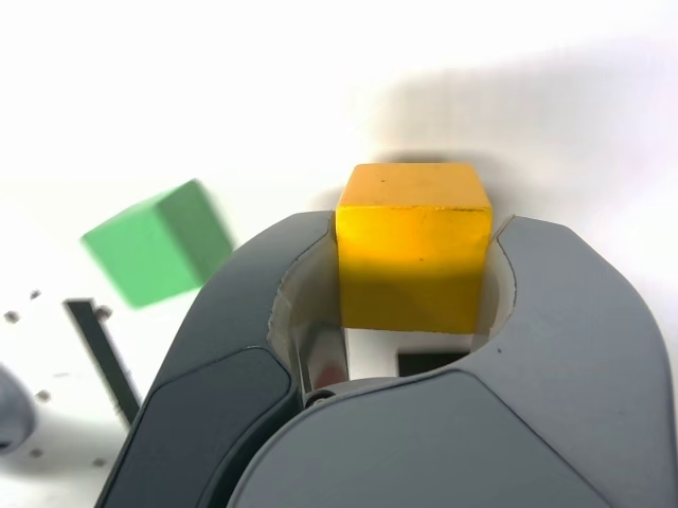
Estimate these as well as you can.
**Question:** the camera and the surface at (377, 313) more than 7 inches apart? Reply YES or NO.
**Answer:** NO

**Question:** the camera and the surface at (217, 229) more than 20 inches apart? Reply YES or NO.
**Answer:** NO

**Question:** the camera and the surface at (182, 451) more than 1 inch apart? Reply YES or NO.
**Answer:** YES

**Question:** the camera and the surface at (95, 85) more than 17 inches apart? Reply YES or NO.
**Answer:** NO

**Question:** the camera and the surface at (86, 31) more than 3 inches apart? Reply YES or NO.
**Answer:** YES

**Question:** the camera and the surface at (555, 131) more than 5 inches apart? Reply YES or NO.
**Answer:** YES

